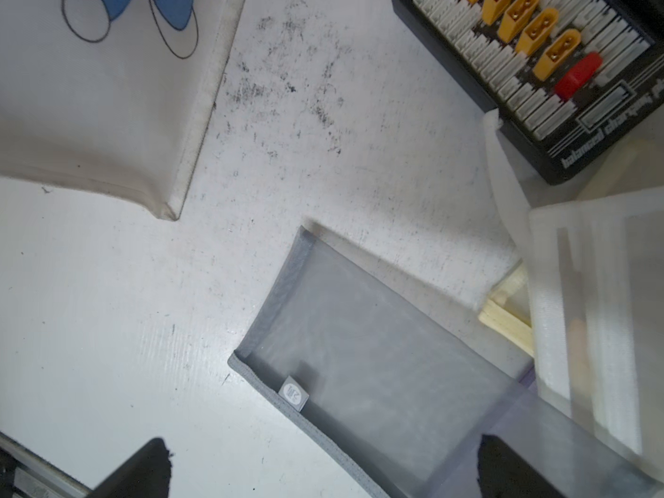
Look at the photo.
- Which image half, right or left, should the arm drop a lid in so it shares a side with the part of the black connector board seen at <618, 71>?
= right
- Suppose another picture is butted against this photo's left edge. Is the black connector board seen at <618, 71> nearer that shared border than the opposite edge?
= no
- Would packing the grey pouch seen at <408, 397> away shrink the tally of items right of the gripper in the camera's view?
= yes
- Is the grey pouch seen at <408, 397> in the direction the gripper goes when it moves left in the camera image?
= no
